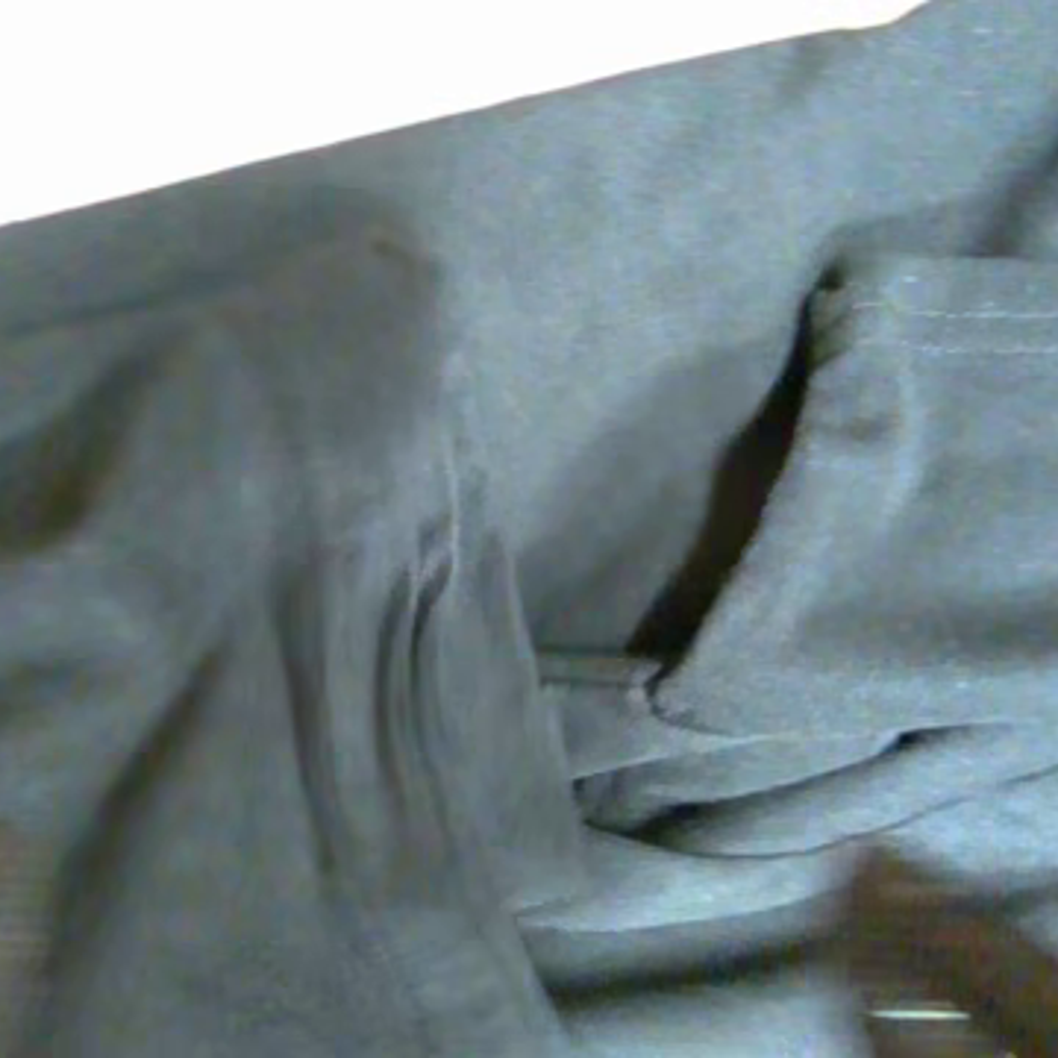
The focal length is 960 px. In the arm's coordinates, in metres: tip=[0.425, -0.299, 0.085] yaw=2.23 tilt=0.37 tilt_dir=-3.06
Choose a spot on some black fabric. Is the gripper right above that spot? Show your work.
Black fabric: at (595, 495)
Spot straight below the gripper: (333, 650)
Offset right in the picture ≈ 0.052 m
Offset up in the picture ≈ 0.028 m
Picture right, in the arm's axes = (cos(yaw), sin(yaw)) = (cos(2.23), sin(2.23)) = (-0.612, 0.790)
Picture up, in the arm's axes = (-sin(yaw), cos(yaw)) = (-0.790, -0.612)
Move = offset right × picture right + offset up × picture up = 0.052 × (-0.612, 0.790) + 0.028 × (-0.790, -0.612) = (-0.054, 0.024) m
New position = tip + move = (0.425, -0.299) + (-0.054, 0.024) = (0.371, -0.275) m
Length of the move = √((-0.054)² + 0.024²) = 0.059 m
Lined up (within 0.02 m)? 0.059 ≥ 0.02, so no
